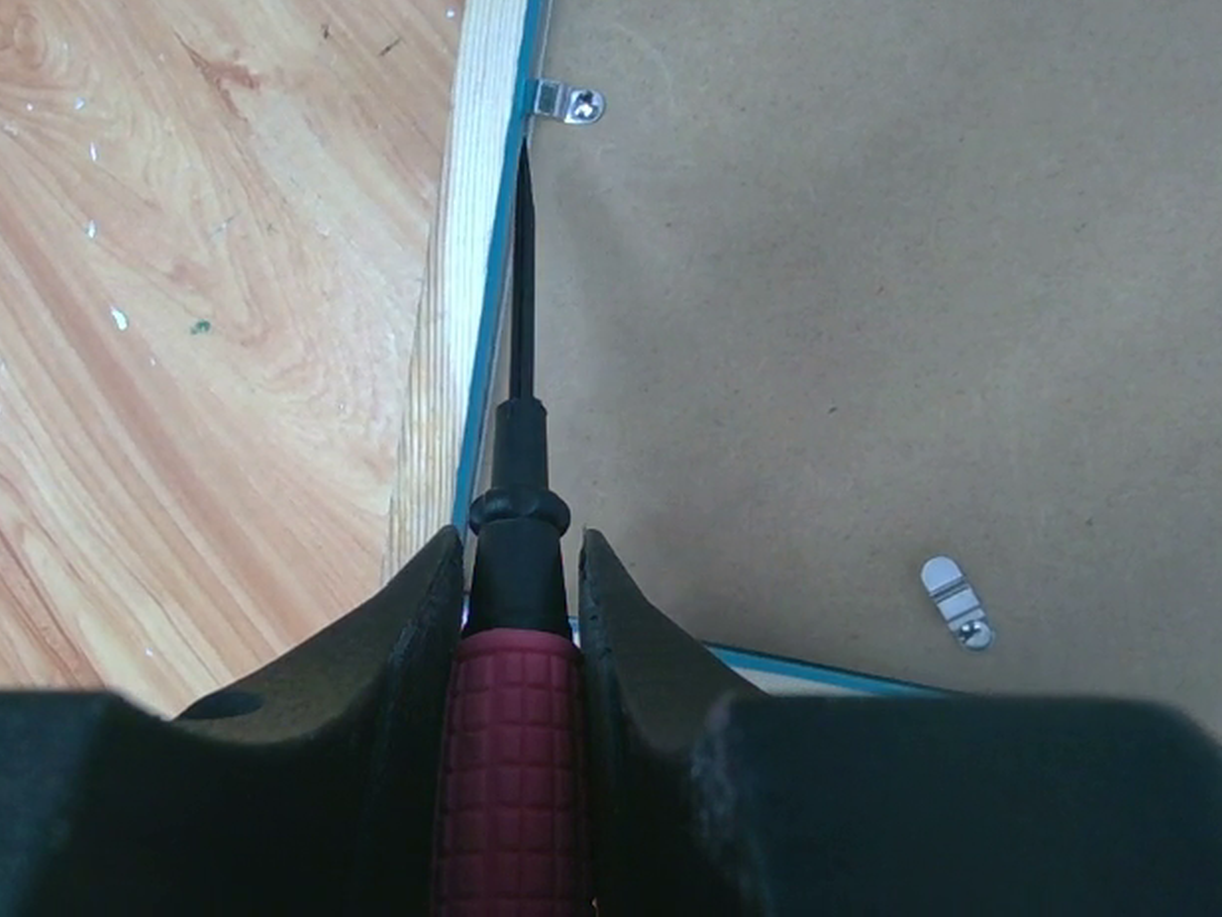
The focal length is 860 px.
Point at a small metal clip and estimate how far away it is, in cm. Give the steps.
Position in the image: (951, 595)
Opposite edges: (931, 561), (985, 648)
Span in pixels = √((985 - 931)² + (648 - 561)²) = 102 px
True span ≈ 2.2 cm
Depth = focal length · true span / span in pixels = 860 · 2.2 / 102 = 18.5 cm
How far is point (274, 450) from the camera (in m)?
0.222
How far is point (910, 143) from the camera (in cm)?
18.5
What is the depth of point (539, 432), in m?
0.145
